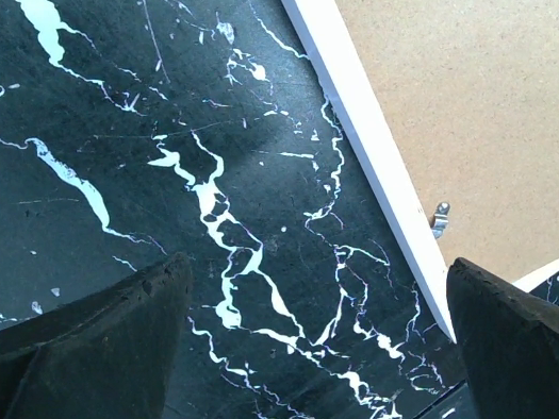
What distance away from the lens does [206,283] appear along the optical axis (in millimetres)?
246

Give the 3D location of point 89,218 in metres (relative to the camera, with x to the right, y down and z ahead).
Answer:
(-0.084, 0.004, 0.215)

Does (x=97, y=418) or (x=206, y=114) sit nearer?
(x=97, y=418)

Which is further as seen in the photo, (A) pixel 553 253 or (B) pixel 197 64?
(A) pixel 553 253

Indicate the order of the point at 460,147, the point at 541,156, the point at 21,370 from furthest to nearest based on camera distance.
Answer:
1. the point at 541,156
2. the point at 460,147
3. the point at 21,370

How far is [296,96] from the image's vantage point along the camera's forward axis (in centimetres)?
21.8

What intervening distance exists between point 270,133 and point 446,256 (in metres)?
0.133

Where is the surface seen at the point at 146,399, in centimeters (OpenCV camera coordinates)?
(-3.2, 4.7, 11.6)

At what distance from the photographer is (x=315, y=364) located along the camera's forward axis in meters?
0.293

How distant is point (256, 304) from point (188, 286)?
11.0 cm

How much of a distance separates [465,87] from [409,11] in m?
0.051

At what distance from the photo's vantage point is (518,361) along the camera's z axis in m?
0.091

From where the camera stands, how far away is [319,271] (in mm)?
264

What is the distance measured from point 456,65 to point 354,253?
4.56 inches

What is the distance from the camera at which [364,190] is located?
0.819 ft

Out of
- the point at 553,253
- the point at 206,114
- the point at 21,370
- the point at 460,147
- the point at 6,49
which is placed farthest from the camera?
the point at 553,253

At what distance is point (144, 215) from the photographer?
222 millimetres

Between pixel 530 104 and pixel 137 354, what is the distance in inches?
9.36

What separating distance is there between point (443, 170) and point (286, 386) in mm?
166

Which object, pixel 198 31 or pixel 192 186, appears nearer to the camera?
pixel 198 31

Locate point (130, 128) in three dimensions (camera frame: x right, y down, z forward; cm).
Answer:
(-6.3, -3.5, 20.4)

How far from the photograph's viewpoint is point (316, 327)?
280 millimetres

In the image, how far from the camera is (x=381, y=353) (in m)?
0.307
